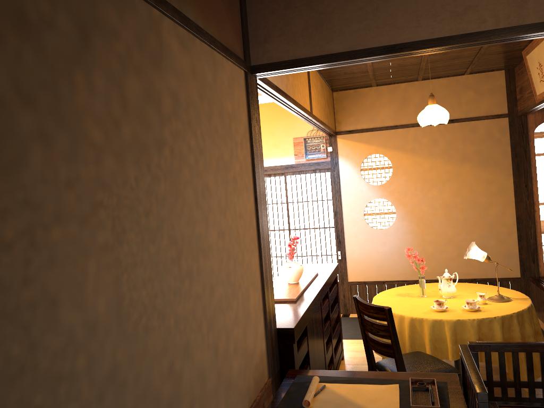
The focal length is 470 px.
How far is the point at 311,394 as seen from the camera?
2214 mm

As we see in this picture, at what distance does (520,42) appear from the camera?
15.4 feet

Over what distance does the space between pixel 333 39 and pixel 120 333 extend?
1.89 meters

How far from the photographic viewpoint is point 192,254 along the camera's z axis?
1762 mm

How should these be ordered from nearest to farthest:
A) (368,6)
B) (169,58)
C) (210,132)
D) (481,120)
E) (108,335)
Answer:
1. (108,335)
2. (169,58)
3. (210,132)
4. (368,6)
5. (481,120)

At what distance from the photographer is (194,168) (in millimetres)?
1839

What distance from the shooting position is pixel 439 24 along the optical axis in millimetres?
2403

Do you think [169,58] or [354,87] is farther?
[354,87]

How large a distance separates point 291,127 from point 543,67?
3119 mm

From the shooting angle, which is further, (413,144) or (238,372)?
(413,144)

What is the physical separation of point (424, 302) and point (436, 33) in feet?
8.27

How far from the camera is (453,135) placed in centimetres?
604

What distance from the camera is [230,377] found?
2.04m

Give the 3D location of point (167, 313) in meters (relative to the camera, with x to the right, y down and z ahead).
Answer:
(-0.34, 0.40, 1.54)

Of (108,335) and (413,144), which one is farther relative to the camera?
(413,144)

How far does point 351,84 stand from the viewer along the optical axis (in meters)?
6.08

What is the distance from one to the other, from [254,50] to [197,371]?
1730 millimetres

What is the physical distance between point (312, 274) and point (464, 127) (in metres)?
3.14

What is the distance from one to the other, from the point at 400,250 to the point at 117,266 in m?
5.41

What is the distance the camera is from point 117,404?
125 cm

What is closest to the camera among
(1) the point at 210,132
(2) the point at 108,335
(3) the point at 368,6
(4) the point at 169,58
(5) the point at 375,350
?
(2) the point at 108,335

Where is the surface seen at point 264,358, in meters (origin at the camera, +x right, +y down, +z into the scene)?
(-0.04, 0.91, 2.53)

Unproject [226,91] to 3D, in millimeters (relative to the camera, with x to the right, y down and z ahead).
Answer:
(-221, -478, 2266)
